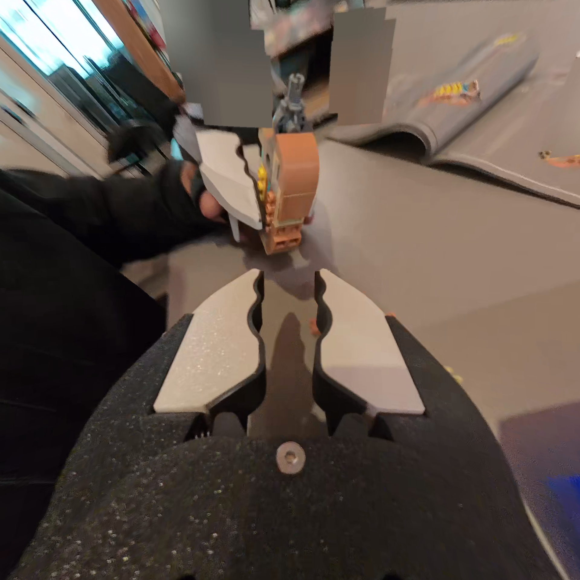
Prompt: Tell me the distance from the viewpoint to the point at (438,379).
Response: 2.8 inches

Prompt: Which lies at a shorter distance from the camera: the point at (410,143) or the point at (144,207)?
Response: the point at (410,143)

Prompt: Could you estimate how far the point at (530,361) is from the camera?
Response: 5.1 inches

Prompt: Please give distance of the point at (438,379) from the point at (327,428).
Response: 4.1 inches

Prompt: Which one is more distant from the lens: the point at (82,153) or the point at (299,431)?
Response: the point at (82,153)

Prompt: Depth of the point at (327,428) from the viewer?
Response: 6.0 inches

